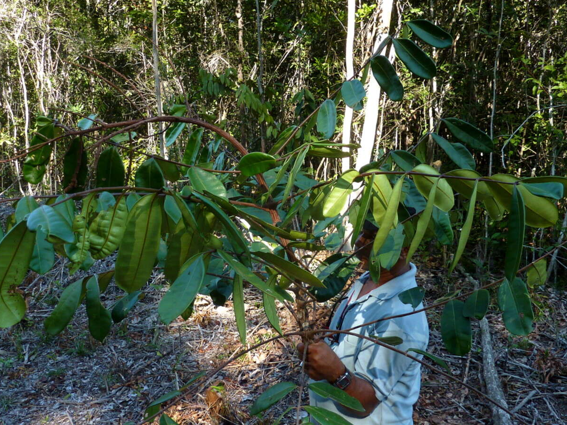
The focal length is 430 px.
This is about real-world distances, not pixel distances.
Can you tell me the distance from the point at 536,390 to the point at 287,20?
164 inches

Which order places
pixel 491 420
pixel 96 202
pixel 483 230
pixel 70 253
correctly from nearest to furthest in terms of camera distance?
pixel 70 253 < pixel 96 202 < pixel 491 420 < pixel 483 230

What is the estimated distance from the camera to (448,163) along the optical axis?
4641 millimetres

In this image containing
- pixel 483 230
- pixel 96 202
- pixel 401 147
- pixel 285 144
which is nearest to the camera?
pixel 96 202

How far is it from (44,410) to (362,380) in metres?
2.23

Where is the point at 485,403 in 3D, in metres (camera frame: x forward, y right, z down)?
(2.53, 1.14, 1.09)

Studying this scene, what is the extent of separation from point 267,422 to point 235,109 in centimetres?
391

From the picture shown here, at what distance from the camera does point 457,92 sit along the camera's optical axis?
14.7ft

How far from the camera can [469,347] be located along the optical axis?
30.8 inches

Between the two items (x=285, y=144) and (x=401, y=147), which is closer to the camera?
(x=285, y=144)

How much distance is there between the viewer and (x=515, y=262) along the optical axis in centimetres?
51

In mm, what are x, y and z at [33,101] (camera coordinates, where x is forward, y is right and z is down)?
(6501, -3964, -1755)

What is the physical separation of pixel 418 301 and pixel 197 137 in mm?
573

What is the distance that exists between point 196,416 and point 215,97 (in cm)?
347

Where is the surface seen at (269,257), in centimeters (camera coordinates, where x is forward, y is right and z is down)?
(58, -2, 6)

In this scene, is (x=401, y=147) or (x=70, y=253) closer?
(x=70, y=253)

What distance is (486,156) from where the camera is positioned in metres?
4.42

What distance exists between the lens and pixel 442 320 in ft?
2.64

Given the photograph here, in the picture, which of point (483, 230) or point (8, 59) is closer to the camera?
point (483, 230)

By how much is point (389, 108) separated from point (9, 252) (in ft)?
15.1

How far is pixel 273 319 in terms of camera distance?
0.65 metres

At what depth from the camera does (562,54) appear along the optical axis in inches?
158

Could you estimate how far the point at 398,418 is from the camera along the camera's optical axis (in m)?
1.21
